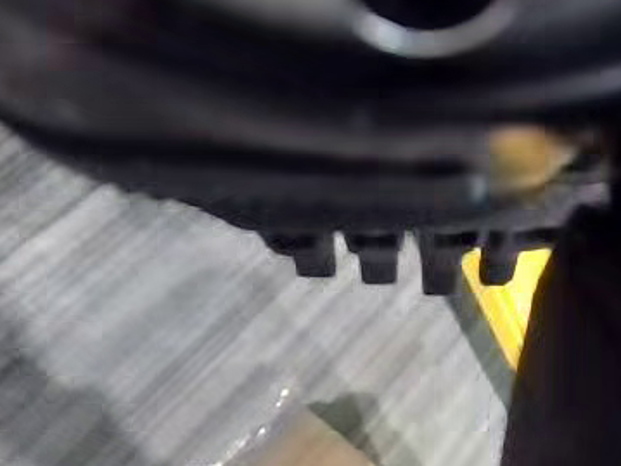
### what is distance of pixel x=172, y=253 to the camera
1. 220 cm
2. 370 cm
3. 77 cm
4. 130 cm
3

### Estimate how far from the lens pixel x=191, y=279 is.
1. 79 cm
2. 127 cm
1

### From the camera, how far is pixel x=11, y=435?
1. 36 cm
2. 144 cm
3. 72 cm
3

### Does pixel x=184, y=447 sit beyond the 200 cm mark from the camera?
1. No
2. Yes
1

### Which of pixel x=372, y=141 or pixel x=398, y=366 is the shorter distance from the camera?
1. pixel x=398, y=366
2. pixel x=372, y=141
2

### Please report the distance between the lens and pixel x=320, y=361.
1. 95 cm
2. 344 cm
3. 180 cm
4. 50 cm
1

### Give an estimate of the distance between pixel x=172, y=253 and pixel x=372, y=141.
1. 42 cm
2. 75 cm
2

